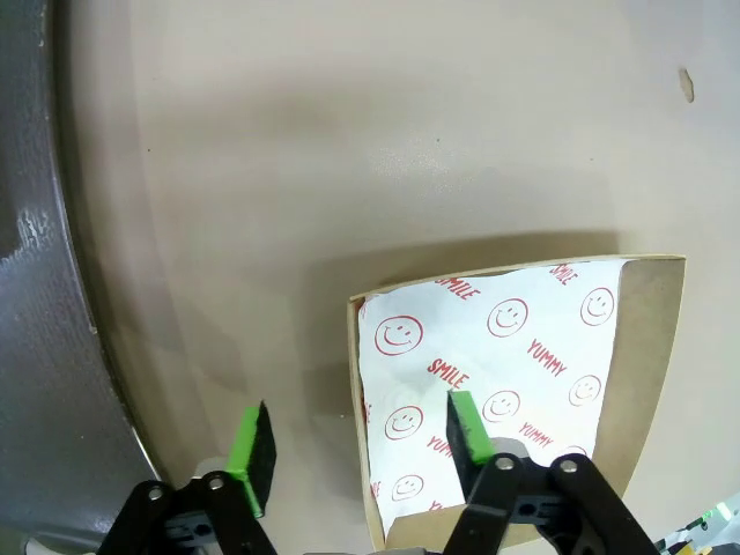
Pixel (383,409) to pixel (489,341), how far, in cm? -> Somewhere around 5.3cm.
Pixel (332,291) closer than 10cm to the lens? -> No
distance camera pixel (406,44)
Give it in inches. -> I'd estimate 5.2in.
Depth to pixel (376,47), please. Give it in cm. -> I'd say 13.1cm.
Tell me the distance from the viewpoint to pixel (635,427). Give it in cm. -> Estimated at 17.1cm.
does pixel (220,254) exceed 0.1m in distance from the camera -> Yes
